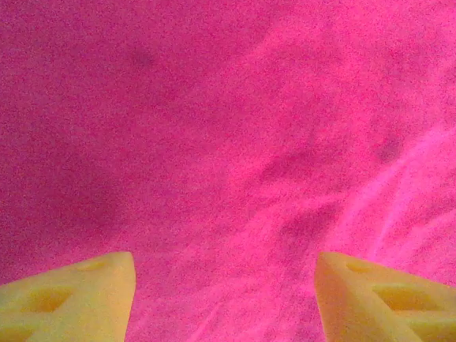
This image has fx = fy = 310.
[INFO] TCP correction for the red cloth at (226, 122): right: 0.0 centimetres, then up: 3.5 centimetres
[INFO] approach-axis distance from the jaw tips to the red cloth: 3.2 centimetres
